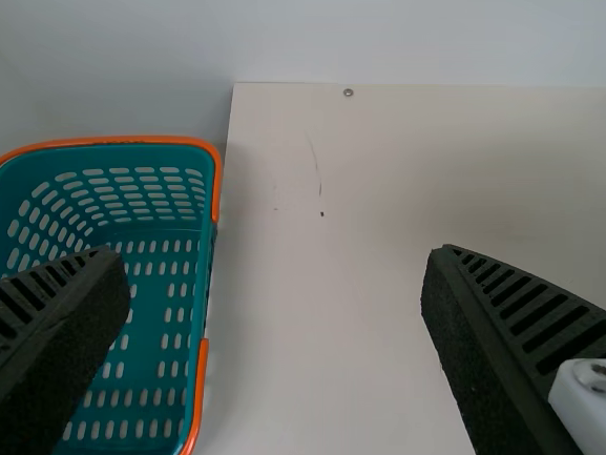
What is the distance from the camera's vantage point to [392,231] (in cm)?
48.2

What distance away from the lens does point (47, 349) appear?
7.7cm

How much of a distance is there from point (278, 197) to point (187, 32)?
0.816 ft

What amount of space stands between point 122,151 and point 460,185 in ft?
1.32

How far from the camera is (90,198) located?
19.97 inches

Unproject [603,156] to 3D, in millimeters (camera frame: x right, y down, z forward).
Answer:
(403, -96, 541)

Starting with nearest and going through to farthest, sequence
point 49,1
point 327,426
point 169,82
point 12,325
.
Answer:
1. point 12,325
2. point 327,426
3. point 49,1
4. point 169,82

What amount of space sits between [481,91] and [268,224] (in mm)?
371

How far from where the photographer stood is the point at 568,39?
1.739 feet

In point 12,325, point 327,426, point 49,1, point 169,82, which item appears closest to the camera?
point 12,325

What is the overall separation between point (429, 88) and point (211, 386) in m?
0.48

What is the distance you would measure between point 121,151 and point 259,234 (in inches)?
6.96

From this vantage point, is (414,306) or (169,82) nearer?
(414,306)

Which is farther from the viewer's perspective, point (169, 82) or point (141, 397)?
point (169, 82)

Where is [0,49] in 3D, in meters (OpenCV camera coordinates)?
(-0.414, -0.243, 0.553)

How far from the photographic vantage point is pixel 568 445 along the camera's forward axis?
0.06 m

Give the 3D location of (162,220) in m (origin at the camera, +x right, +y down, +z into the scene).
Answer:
(-0.190, -0.010, 0.552)

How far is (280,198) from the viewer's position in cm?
50.0

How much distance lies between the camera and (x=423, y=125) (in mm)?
555

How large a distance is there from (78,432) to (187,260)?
0.22 m

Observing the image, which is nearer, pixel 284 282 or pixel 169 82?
pixel 284 282

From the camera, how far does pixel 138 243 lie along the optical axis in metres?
0.54

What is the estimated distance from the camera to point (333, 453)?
37.8 cm
